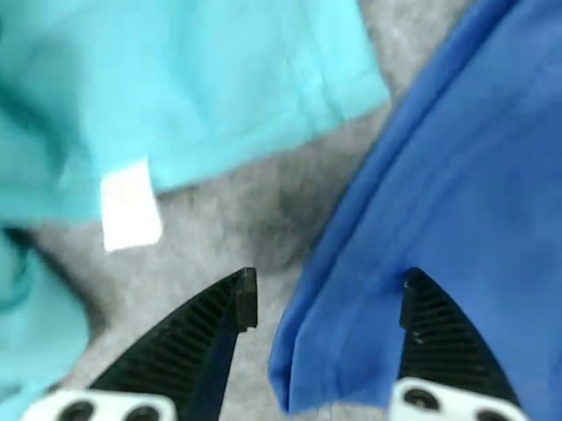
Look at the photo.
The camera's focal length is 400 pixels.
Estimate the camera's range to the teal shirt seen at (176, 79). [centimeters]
9.2 centimeters
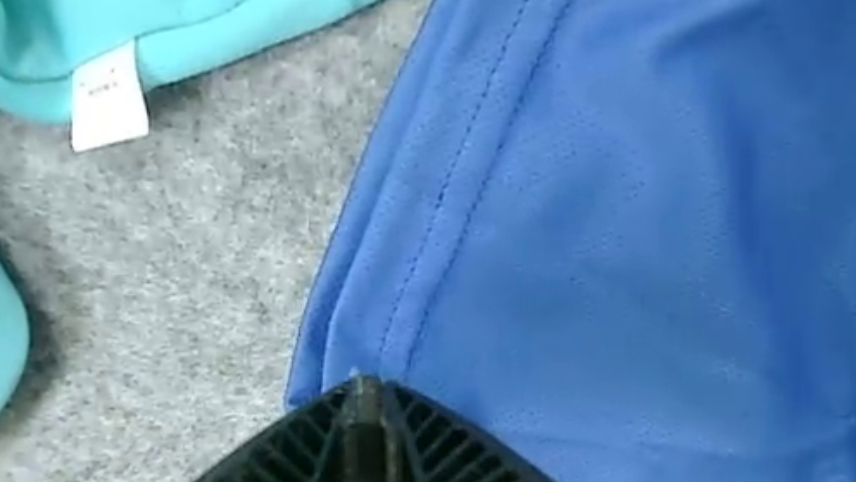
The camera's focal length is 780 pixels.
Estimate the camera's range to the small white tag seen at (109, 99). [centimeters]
14.3 centimeters
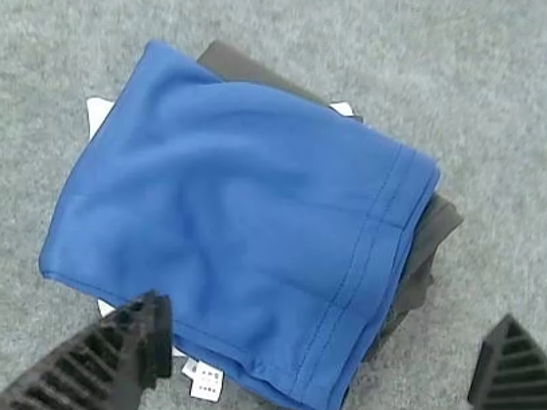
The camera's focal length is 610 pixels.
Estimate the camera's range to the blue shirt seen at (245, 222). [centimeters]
28.5 centimeters
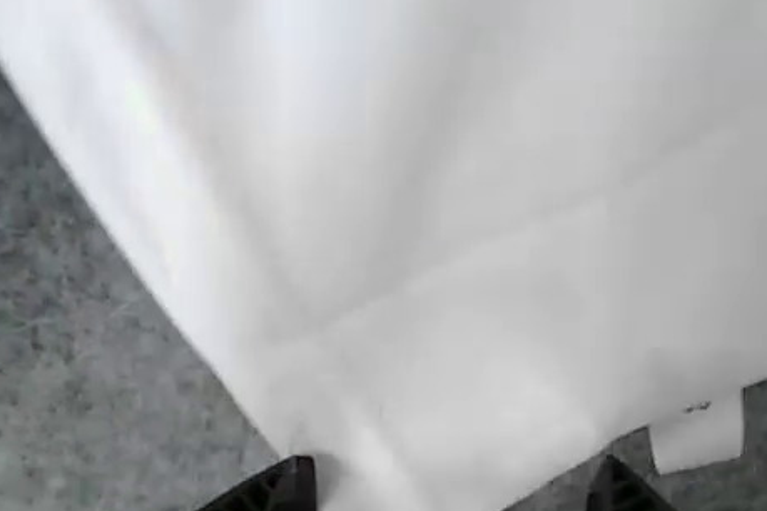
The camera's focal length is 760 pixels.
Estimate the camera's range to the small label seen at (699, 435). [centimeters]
13.1 centimeters
